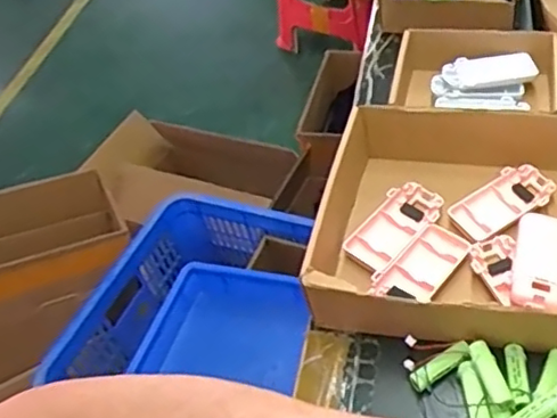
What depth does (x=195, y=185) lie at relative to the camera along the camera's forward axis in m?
1.326

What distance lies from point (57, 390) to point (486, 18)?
0.564 m

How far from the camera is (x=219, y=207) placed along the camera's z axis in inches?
46.21

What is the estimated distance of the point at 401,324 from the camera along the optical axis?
1.548 ft

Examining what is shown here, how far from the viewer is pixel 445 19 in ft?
2.347

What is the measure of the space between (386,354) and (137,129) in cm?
101.6

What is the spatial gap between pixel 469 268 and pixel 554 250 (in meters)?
0.070

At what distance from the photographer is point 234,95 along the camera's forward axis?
1856mm

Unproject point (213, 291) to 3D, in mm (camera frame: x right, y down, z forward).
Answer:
(-96, 125, 1048)

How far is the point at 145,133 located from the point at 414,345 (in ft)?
3.397

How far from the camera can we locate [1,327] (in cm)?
111.9

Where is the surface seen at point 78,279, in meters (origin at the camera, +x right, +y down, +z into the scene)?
(-0.311, 0.109, 1.112)

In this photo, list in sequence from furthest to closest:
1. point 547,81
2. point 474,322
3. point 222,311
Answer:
point 222,311 → point 547,81 → point 474,322

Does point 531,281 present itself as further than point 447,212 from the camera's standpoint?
No

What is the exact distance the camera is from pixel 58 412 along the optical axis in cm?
34.9

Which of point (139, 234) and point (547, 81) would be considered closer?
point (547, 81)

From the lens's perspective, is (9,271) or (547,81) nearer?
(547,81)

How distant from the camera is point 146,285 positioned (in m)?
1.193

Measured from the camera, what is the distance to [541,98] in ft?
2.100

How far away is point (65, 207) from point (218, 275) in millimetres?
392

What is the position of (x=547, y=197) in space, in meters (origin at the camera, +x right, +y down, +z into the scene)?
(0.232, -0.009, 0.537)

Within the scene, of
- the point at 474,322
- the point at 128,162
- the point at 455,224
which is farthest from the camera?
the point at 128,162

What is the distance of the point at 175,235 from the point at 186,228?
0.075 ft
